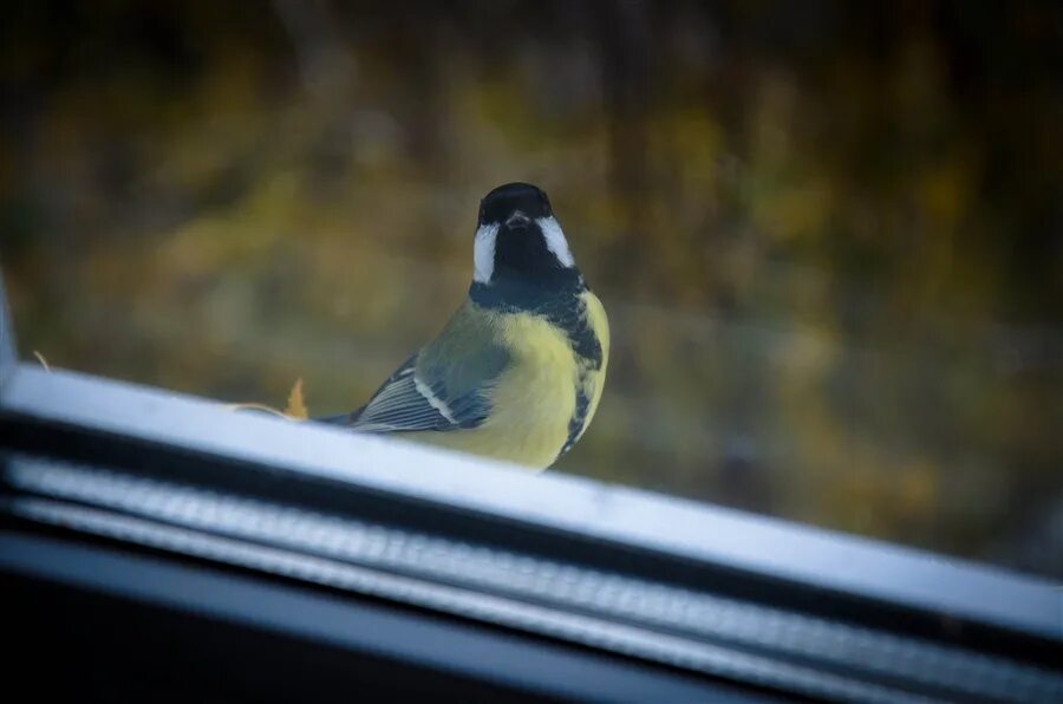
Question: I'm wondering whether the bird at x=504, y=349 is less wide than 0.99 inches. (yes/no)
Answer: No

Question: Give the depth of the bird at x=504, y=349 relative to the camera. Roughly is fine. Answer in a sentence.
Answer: In camera coordinates, the bird at x=504, y=349 has a depth of 19 inches.

